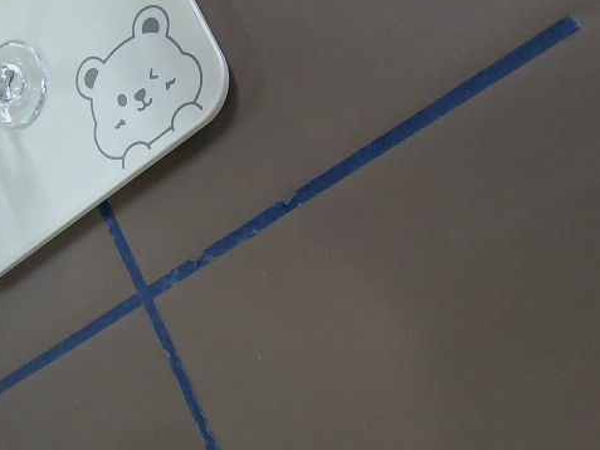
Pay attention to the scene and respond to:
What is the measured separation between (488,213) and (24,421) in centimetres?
39.5

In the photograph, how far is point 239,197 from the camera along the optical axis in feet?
1.272

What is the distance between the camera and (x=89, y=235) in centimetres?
44.2

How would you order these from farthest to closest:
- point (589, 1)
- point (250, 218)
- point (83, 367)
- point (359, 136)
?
point (83, 367), point (250, 218), point (359, 136), point (589, 1)

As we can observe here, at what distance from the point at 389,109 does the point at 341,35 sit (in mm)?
57

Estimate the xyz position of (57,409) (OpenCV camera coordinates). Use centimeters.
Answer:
(-18.9, 14.3, 45.7)

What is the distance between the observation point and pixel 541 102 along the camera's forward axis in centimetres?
31.1

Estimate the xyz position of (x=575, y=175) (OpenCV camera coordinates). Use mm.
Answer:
(146, -26, 304)

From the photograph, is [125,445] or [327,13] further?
[125,445]

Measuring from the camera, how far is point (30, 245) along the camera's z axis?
0.453 meters

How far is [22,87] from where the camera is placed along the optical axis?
46.3 centimetres

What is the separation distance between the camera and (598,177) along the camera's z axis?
0.984 ft

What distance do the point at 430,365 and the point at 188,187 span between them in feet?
0.654

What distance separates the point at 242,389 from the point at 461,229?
0.179 m

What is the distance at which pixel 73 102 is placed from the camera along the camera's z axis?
17.51 inches

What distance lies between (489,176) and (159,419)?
28.1 cm

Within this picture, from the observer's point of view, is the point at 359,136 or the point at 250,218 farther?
the point at 250,218

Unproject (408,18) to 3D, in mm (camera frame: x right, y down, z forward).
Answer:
(64, -122, 340)

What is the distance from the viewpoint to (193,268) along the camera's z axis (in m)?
0.404

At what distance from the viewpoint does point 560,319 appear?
308 millimetres

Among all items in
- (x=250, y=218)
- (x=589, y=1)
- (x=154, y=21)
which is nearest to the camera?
(x=589, y=1)

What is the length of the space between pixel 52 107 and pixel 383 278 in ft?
0.953

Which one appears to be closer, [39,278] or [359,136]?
[359,136]
